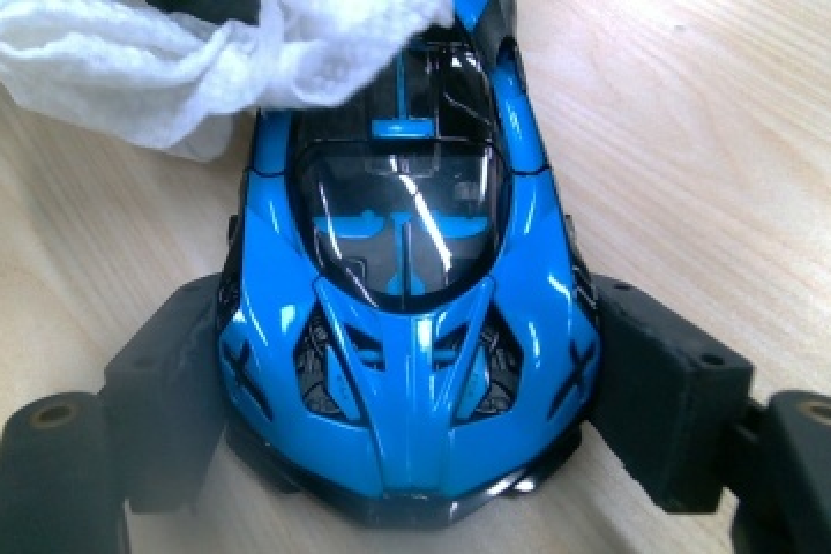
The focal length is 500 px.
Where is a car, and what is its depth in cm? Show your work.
Pixel: (407, 349)
Edges: (338, 108), (455, 518)
Size in the image = √((455 - 338)² + (518 - 108)²) = 426 px
Real size ≈ 7.7 cm
Depth = focal length · real size / size in the image = 500 · 7.7 / 426 = 9.0 cm
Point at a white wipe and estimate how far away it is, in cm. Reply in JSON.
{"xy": [137, 72], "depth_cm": 9.9}
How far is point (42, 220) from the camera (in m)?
0.127
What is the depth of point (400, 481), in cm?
7.8
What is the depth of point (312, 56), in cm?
9.6
